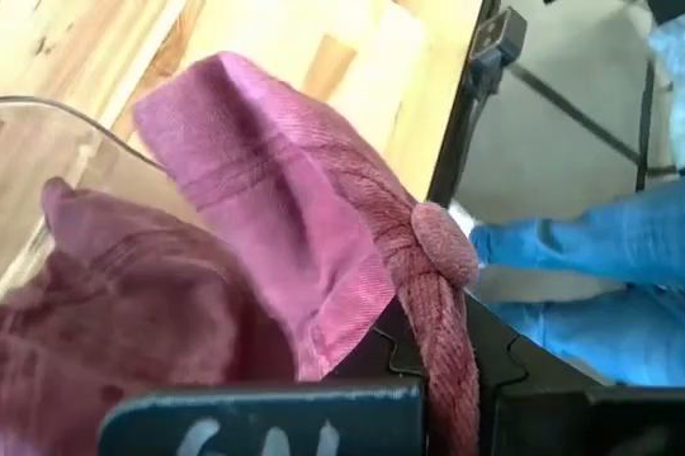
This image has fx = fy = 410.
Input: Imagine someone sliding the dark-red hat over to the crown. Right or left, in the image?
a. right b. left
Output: a
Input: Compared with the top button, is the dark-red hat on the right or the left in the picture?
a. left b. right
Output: a
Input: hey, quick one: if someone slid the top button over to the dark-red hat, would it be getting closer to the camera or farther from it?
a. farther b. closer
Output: a
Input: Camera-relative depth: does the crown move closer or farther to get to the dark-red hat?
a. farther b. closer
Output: a
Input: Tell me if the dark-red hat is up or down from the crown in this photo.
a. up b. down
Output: a
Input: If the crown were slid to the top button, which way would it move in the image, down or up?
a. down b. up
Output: b
